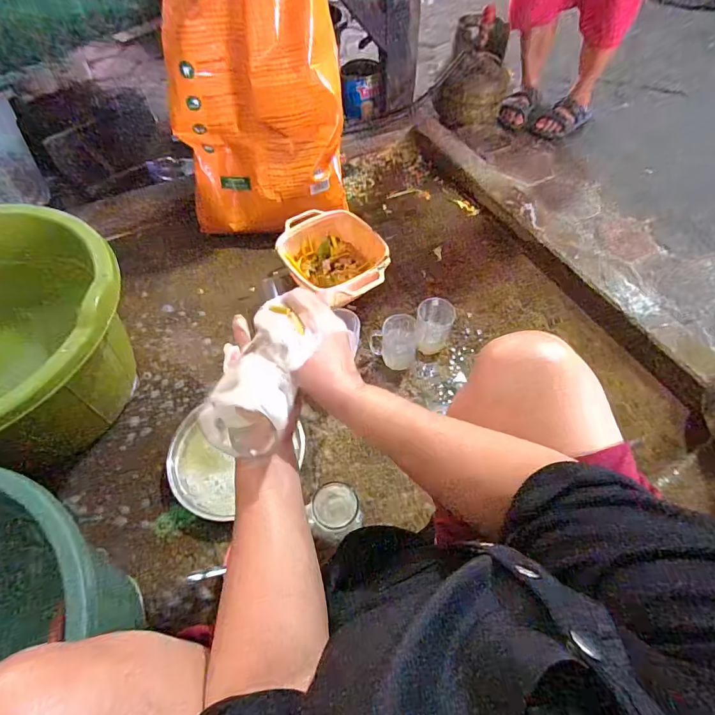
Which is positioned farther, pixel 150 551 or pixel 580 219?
pixel 580 219

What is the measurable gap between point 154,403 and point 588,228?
126.8cm

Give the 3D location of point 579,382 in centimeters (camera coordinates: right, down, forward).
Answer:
(21.2, 2.4, 38.9)

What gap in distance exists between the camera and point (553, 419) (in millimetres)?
381

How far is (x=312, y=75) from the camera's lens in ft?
3.021

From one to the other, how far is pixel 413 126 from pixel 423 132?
0.043 m

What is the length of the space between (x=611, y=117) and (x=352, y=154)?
1343 mm

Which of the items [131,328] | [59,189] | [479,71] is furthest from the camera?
[479,71]

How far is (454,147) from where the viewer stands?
4.208 ft

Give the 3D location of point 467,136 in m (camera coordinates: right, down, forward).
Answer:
(0.392, -0.786, 1.455)

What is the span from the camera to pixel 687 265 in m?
1.131

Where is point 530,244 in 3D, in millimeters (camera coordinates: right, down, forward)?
(456, -299, 1077)

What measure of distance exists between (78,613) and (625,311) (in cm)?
110.6

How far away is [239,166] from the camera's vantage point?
39.93 inches

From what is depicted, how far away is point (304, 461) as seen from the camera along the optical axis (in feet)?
2.623

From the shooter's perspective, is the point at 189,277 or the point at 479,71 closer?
the point at 189,277

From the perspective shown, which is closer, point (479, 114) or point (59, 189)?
point (59, 189)

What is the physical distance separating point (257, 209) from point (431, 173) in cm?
57.0

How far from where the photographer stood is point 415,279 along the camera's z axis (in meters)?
1.053

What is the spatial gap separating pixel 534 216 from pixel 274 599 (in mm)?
1085

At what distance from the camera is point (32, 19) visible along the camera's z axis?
33.19 inches

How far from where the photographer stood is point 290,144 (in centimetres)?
100.3

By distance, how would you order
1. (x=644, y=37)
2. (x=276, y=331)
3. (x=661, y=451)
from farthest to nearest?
(x=644, y=37)
(x=661, y=451)
(x=276, y=331)
